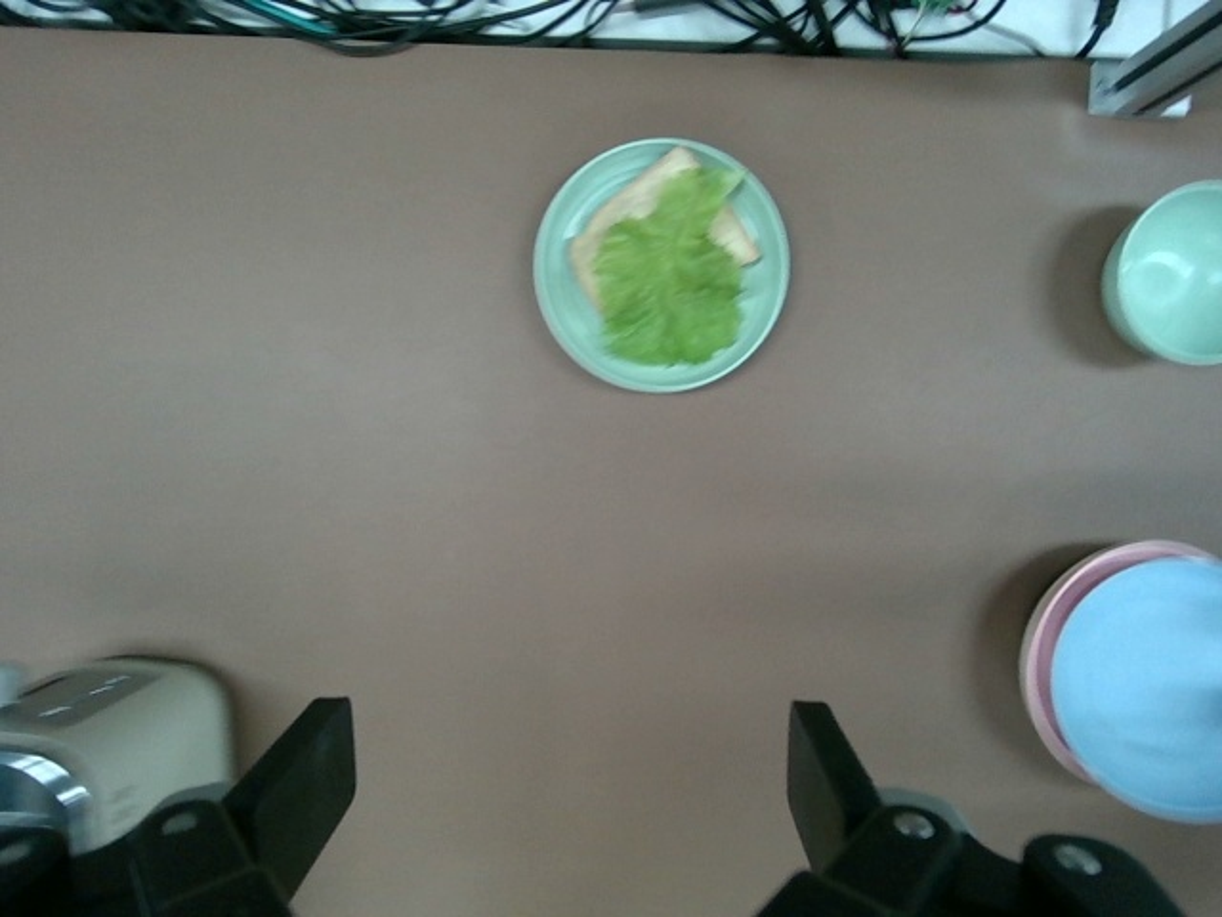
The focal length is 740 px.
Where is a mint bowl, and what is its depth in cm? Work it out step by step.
Position in the image: (1169, 272)
Opposite edges: (1160, 197), (1160, 358)
Size in the image = 358 - 197 = 161 px
Actual size ~ 12.3 cm
Depth = focal length * actual size / size in the image = 740 * 12.3 / 161 = 56.5 cm
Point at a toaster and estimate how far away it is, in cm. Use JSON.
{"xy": [105, 736], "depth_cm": 49.4}
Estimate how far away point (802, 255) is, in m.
0.612
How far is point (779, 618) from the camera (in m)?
0.622
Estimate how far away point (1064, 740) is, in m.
0.579
